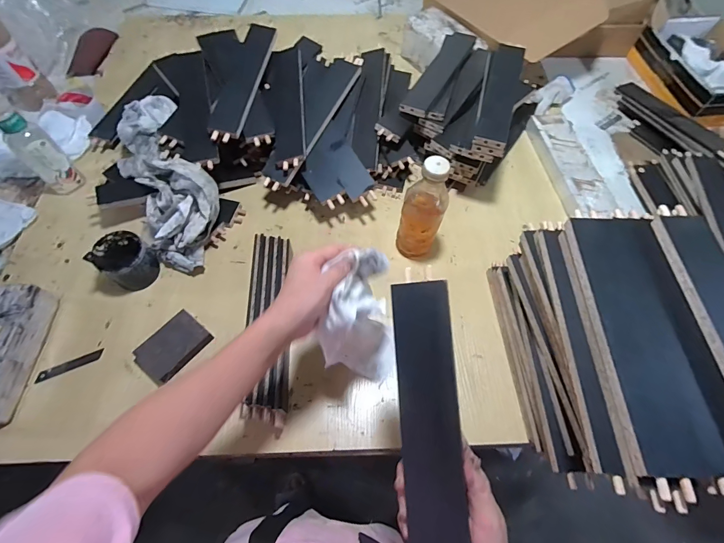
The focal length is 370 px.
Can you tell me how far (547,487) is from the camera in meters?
1.274

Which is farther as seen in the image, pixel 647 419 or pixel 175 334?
pixel 175 334

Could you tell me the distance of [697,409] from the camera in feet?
1.178

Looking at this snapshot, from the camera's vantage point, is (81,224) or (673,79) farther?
(673,79)

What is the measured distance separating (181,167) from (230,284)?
0.714 ft

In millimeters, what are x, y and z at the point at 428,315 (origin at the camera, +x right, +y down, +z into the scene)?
(63, 41, 350)

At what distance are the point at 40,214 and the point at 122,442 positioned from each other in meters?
0.597

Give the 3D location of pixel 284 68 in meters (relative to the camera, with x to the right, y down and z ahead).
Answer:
(-0.163, -0.425, 0.776)

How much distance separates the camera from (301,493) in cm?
125.3

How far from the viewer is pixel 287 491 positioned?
1.259 metres

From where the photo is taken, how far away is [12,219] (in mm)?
727

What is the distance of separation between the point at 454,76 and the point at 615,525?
1.482 metres

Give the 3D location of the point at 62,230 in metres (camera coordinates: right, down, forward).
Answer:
(-0.565, -0.078, 0.700)

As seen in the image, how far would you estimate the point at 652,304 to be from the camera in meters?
0.413

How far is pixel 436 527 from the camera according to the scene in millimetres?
335

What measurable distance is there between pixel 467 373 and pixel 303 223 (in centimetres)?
41.0

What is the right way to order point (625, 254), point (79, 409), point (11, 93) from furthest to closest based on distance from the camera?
1. point (11, 93)
2. point (79, 409)
3. point (625, 254)

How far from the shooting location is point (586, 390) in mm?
396

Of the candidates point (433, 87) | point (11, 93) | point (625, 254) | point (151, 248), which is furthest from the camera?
point (11, 93)

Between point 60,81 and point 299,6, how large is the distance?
2.326 feet

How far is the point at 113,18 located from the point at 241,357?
1.249m

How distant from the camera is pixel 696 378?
0.371 m

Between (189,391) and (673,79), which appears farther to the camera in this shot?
(673,79)
